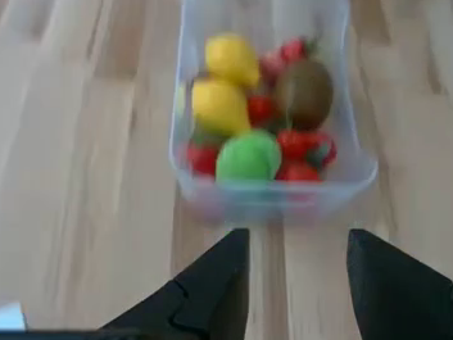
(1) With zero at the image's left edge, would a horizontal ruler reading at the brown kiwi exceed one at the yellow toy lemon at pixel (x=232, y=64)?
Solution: yes
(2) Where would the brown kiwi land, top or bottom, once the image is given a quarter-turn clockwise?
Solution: bottom
